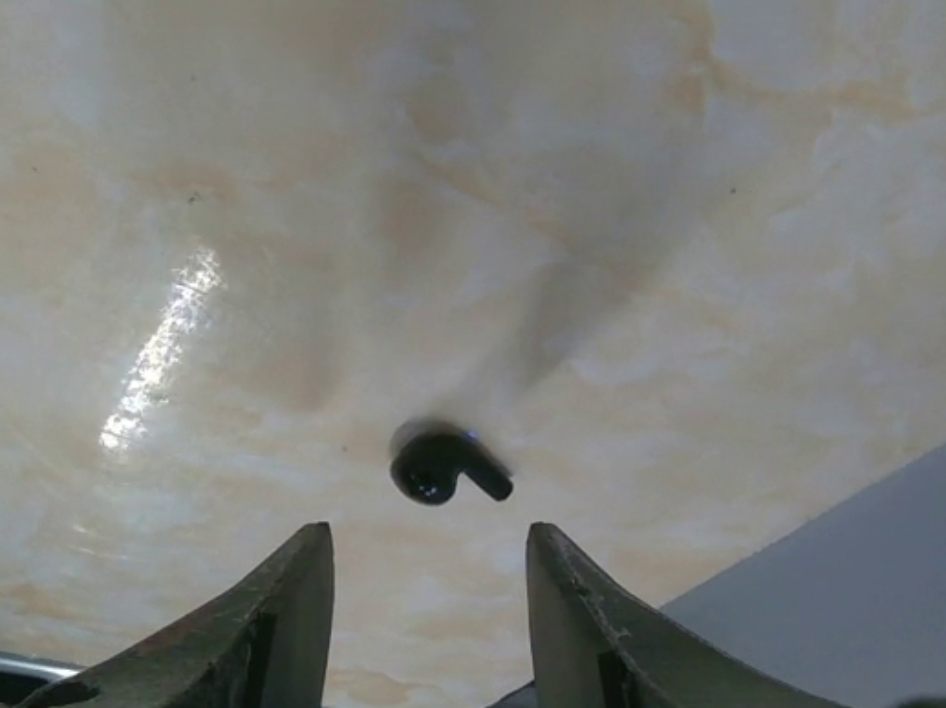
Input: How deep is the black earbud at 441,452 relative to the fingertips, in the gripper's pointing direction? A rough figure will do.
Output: about 3 cm
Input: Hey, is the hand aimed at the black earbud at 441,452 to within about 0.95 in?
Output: yes
